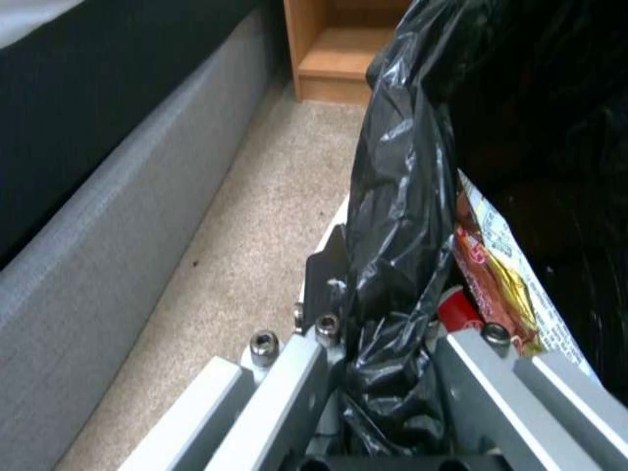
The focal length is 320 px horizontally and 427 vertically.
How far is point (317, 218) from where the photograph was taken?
0.571m

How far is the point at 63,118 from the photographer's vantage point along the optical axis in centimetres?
35.9

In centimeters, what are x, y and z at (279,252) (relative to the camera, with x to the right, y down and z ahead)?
(-5.7, 1.6, 54.1)

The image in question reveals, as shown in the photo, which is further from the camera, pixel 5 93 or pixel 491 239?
pixel 5 93

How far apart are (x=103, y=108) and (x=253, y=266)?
0.267 meters

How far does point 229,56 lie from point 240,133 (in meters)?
0.125

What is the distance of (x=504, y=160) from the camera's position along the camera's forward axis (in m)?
0.215

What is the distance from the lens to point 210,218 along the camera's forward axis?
60.9cm

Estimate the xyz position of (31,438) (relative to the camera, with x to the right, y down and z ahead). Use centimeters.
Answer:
(-32.5, 17.1, 36.2)

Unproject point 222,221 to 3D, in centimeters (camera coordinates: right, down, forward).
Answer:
(-17.1, -2.6, 60.0)

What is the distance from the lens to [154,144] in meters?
0.456

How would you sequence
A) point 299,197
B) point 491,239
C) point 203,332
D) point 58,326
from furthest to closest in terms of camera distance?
point 299,197 > point 203,332 > point 58,326 > point 491,239

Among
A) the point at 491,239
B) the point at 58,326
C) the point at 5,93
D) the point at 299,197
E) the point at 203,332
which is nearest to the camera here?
the point at 491,239

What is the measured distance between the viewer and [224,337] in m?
0.467

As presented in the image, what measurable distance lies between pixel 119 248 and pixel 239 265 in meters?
0.179

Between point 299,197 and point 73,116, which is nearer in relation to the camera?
point 73,116

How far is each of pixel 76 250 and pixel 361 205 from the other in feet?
1.265

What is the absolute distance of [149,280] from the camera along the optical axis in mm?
487

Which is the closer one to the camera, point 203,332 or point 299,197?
point 203,332

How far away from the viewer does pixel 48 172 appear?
35.5 cm

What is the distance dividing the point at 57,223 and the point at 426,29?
42.2cm

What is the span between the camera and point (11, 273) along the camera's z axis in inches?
12.96

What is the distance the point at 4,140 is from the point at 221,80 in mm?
354
